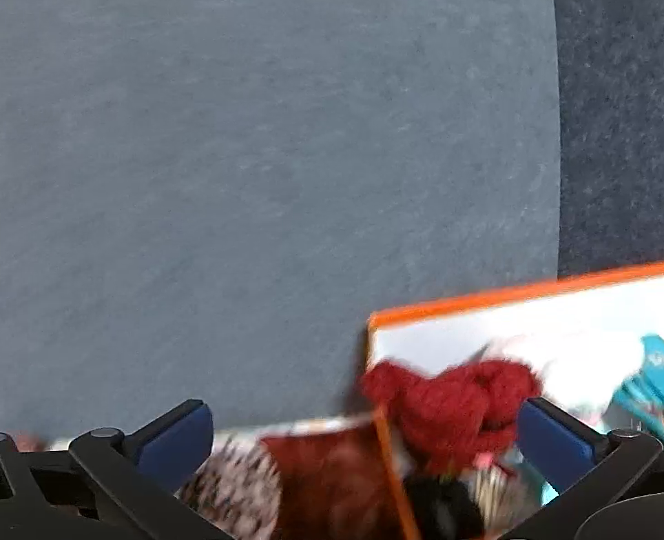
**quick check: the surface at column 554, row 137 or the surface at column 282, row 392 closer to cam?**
surface at column 554, row 137

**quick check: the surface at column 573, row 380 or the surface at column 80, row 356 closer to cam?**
surface at column 573, row 380

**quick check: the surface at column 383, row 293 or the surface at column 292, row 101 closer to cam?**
surface at column 292, row 101

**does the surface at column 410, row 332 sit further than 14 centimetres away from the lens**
Yes

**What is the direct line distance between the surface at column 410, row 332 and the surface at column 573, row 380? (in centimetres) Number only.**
11.5

